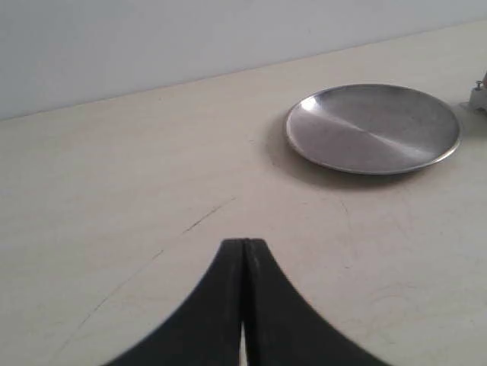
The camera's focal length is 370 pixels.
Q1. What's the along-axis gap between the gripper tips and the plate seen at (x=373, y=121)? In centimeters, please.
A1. 36.5 centimeters or so.

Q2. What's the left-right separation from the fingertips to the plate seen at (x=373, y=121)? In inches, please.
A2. Just about 6.5 inches to the right.

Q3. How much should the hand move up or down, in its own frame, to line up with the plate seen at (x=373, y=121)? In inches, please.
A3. It's 1.7 inches down.

